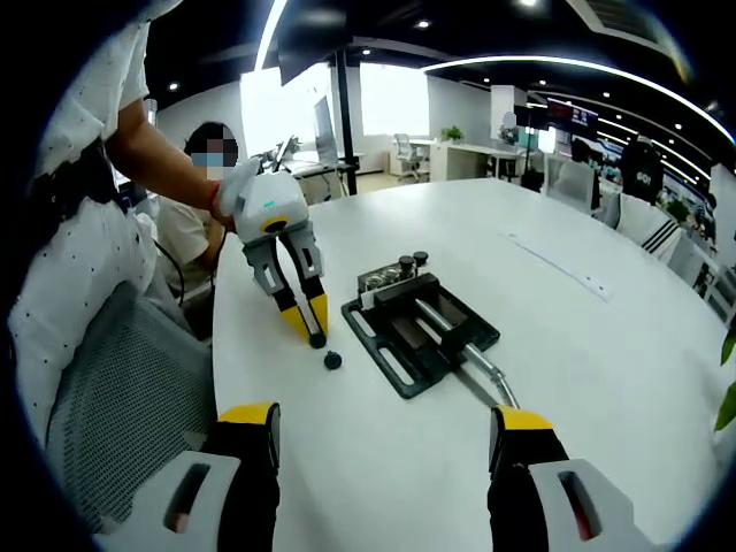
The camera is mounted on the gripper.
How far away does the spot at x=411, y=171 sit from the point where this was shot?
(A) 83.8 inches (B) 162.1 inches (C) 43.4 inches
(B) 162.1 inches
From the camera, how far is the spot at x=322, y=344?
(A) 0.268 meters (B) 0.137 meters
(A) 0.268 meters
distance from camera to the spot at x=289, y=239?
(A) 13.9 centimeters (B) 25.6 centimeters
(B) 25.6 centimeters
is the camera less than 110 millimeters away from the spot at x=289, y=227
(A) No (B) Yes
(A) No
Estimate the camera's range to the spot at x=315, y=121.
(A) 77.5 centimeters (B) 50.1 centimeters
(A) 77.5 centimeters
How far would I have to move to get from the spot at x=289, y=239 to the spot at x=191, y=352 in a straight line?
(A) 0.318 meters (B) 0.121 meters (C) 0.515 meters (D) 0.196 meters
(D) 0.196 meters
